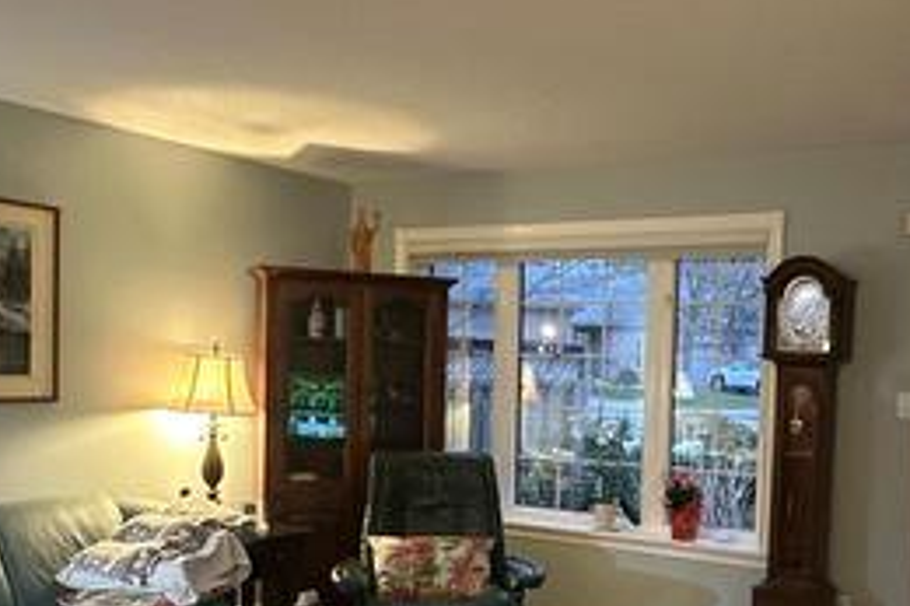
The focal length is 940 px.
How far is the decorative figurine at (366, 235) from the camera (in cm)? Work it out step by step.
Edges: (367, 207), (359, 271)
Actual size ≈ 35.3 cm
Size in the image = √((367 − 359)² + (271 − 207)²) = 64 px
Depth = focal length × actual size / size in the image = 940 × 35.3 / 64 = 518.5 cm
